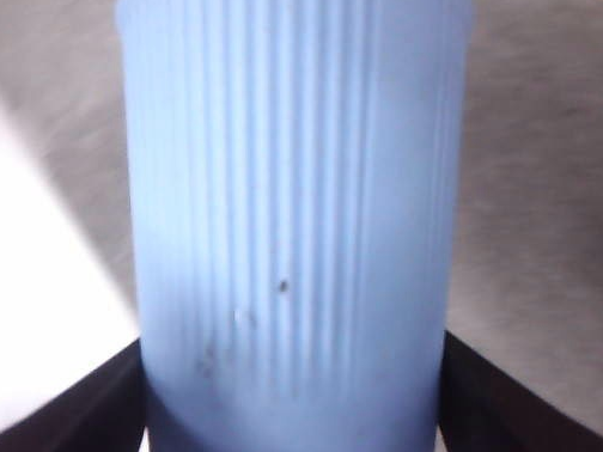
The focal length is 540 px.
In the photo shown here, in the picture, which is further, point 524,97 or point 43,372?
point 43,372

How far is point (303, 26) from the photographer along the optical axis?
73 mm

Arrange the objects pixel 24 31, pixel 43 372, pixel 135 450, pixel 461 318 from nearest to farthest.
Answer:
pixel 135 450
pixel 461 318
pixel 43 372
pixel 24 31

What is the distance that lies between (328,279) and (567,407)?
0.697ft

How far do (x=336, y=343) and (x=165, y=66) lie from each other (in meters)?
0.049

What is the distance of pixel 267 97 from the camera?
0.247 ft

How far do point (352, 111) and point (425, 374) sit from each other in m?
0.047

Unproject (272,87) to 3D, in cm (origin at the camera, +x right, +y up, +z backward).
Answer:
(-0.4, 1.9, -7.5)

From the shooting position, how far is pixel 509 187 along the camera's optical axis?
267mm

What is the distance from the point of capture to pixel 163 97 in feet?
0.265

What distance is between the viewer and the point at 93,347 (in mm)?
344

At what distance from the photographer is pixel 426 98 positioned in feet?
0.272

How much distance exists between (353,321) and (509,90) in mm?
230

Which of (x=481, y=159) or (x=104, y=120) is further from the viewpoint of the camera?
(x=104, y=120)

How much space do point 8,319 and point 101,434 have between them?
342mm

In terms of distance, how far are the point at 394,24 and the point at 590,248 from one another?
8.37 inches

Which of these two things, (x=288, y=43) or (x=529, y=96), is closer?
(x=288, y=43)

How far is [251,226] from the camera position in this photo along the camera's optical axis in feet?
0.257

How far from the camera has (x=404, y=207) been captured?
83mm

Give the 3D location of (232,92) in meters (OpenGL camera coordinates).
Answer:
(-0.010, 0.019, -0.076)

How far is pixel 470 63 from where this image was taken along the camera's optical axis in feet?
0.932

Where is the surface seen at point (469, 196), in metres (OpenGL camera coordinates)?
(0.084, 0.015, -0.274)

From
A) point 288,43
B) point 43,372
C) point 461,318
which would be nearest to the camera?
point 288,43
